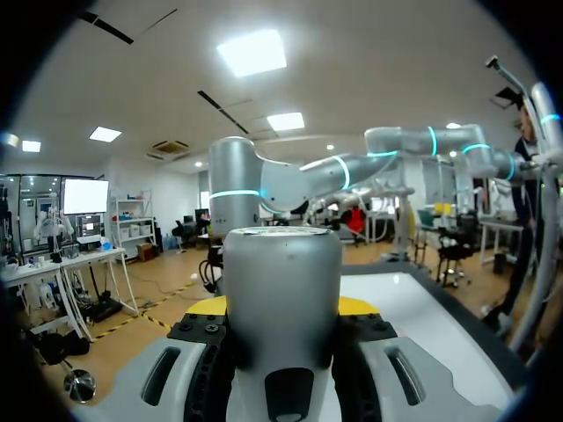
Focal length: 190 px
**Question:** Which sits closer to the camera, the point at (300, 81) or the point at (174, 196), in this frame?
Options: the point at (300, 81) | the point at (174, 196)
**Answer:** the point at (300, 81)

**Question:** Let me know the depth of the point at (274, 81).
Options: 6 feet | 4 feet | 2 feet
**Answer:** 6 feet

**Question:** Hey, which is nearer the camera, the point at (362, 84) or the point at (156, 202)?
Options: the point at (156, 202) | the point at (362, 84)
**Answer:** the point at (362, 84)

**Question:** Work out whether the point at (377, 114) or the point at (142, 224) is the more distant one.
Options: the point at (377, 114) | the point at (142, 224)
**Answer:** the point at (142, 224)

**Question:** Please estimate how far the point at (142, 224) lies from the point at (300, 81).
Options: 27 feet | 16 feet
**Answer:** 16 feet

